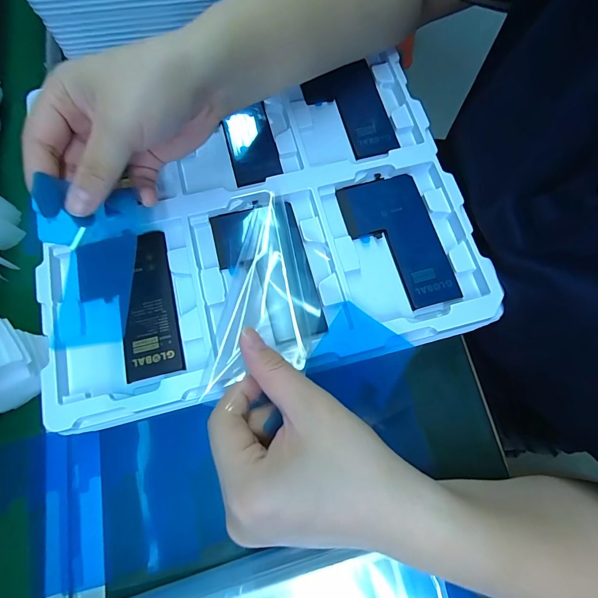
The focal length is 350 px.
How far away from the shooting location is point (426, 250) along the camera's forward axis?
267 millimetres

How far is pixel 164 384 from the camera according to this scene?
9.05 inches

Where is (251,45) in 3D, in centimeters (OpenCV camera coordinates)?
(-3.0, -16.0, 22.1)

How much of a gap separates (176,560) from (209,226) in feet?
0.786

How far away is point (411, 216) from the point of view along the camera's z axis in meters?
0.275

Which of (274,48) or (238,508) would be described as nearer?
(238,508)

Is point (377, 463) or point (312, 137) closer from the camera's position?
point (377, 463)

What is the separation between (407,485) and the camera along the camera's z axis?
0.169 m

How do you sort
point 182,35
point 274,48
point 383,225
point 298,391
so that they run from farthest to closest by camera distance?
point 383,225 > point 274,48 > point 182,35 > point 298,391

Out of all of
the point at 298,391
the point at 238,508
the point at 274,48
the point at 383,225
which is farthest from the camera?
the point at 383,225

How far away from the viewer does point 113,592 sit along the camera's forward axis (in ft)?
0.773

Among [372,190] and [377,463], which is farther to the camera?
[372,190]

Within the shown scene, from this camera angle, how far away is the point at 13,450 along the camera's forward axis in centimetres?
26.5

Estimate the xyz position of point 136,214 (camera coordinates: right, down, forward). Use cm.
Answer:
(-12.2, -6.4, 26.3)

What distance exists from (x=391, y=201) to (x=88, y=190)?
8.35 inches

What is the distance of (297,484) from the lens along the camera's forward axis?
0.156m

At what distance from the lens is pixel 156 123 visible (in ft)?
0.670

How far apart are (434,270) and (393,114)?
14.5 cm

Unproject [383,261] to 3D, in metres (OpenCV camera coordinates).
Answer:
(0.064, -0.029, 0.267)

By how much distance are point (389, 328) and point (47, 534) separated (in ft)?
0.932

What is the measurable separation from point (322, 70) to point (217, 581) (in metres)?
0.373

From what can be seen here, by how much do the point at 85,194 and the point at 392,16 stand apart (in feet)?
0.871

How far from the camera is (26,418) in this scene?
0.271 metres
